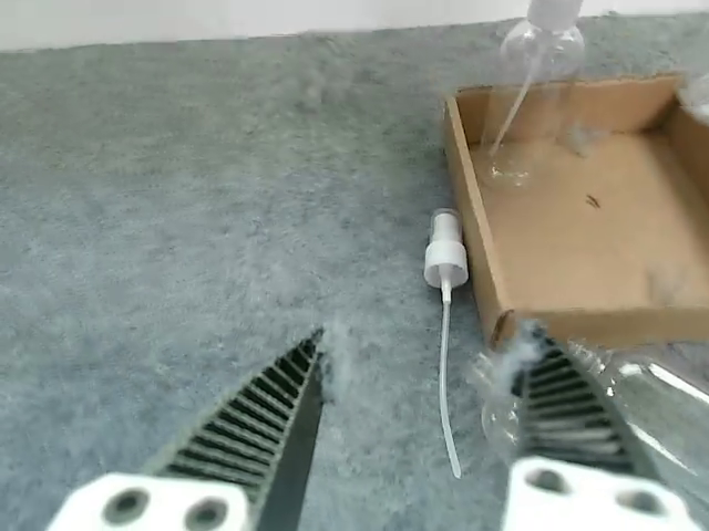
Tell me the distance from the viewpoint to the point at (x=391, y=51).
39.2 cm.
Tell me the distance from the viewpoint to the point at (x=224, y=19).
40.2 cm.
Tell me the distance from the viewpoint to the point at (x=438, y=208).
30.2 cm.
Tell me the distance from the viewpoint to the point at (x=144, y=229).
30.4 cm.
Tell me the distance from the viewpoint to the point at (x=494, y=513).
21.0 cm.
